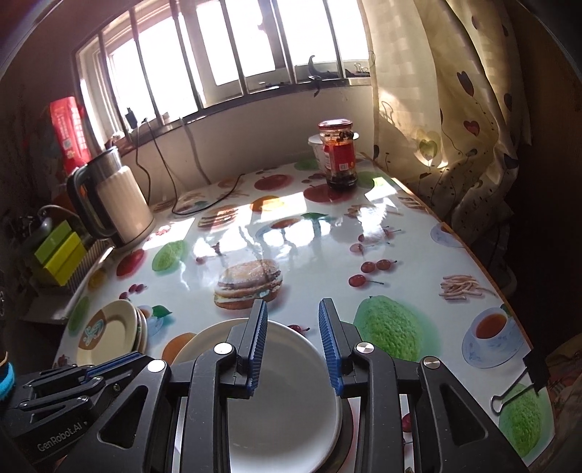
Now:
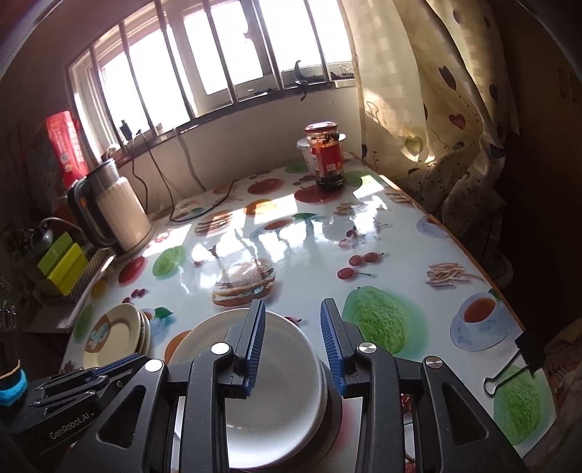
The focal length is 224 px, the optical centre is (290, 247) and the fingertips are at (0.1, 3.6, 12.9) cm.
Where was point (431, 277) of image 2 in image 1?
[445, 289]
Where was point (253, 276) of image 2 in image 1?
[259, 278]
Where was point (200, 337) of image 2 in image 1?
[204, 342]
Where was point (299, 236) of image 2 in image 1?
[306, 237]
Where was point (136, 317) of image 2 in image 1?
[133, 315]
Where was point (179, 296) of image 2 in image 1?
[179, 294]
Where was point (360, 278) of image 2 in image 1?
[372, 287]
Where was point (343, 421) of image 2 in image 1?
[353, 438]
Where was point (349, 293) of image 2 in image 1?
[360, 302]
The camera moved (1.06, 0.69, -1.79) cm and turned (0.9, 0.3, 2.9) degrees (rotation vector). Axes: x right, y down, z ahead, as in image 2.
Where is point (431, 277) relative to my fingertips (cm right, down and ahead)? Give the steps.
Same point in image 1: (445, 289)
Lens distortion: too large to triangulate
Estimated depth ≈ 22.9 cm
Right of the camera ≈ 17.0 cm
Down from the camera ≈ 3.6 cm
From the fingertips = (right, down, depth) - fingertips = (17.0, 3.6, 22.9) - (0.1, 3.6, 12.9) = (16.9, 0.0, 10.0) cm
Is that point where the fingertips would close? no
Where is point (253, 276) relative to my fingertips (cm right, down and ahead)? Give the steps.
Same point in image 1: (259, 278)
Lens distortion: small
Corrected for the turn = (259, 278) rotated by (-0.9, -0.3, -2.9) degrees = (259, 283)
Parallax in y = 283 - 276 = 7 px, too small to triangulate
Estimated depth ≈ 30.8 cm
Right of the camera = (x - centre x) · depth / focal length = (253 - 290) · 30.8 / 224 = -5.1 cm
Down from the camera = (y - centre y) · depth / focal length = (276 - 247) · 30.8 / 224 = 4.0 cm
From the fingertips = (right, down, depth) - fingertips = (-5.1, 4.0, 30.8) - (0.1, 3.6, 12.9) = (-5.2, 0.4, 17.9) cm
Is that point where the fingertips would close? no
